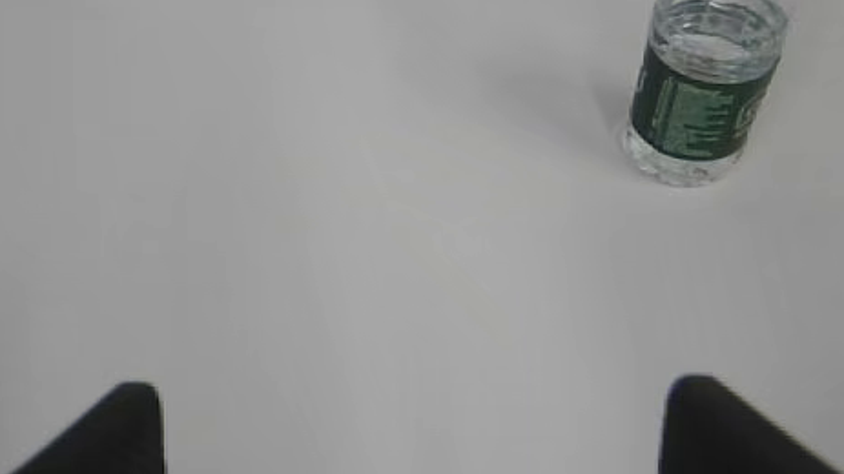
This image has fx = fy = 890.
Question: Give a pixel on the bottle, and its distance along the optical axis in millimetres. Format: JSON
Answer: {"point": [706, 68], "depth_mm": 400}

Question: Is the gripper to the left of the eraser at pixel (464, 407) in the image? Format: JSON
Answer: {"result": null}

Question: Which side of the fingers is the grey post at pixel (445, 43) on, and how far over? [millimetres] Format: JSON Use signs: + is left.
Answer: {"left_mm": null}

